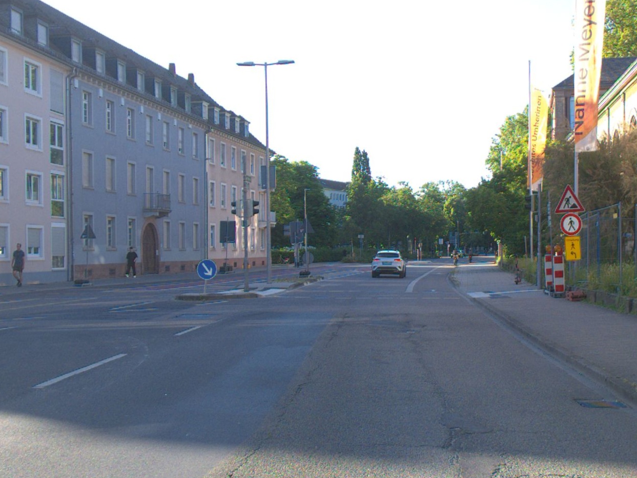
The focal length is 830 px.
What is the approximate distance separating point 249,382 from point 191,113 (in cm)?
5995

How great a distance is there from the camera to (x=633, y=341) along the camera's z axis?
12277mm

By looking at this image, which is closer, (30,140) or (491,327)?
(491,327)

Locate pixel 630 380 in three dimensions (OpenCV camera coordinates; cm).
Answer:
(355, 153, 918)

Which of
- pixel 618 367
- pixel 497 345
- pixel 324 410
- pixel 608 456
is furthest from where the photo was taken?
pixel 497 345

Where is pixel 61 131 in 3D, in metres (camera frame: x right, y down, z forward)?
(-14.04, -5.59, 46.44)

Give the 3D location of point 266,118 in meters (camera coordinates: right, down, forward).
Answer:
(-2.09, -4.66, 33.78)

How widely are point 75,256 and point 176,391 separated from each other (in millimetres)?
39658

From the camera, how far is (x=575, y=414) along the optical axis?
312 inches

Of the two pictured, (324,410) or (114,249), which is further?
(114,249)

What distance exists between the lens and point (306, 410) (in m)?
7.91

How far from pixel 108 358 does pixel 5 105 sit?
32.1 metres

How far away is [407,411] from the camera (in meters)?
7.99

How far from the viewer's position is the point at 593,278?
21.4 m

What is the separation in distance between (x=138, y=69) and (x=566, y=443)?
177ft

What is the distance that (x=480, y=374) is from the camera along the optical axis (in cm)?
1038

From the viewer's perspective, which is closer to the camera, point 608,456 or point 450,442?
point 608,456

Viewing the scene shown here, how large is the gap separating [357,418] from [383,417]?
0.24m

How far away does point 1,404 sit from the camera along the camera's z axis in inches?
335

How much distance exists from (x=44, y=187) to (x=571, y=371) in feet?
124

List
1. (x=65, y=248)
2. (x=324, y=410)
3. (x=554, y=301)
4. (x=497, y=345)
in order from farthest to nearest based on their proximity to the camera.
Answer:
1. (x=65, y=248)
2. (x=554, y=301)
3. (x=497, y=345)
4. (x=324, y=410)

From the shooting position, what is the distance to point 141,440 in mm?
6746

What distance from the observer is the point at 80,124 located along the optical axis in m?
48.0
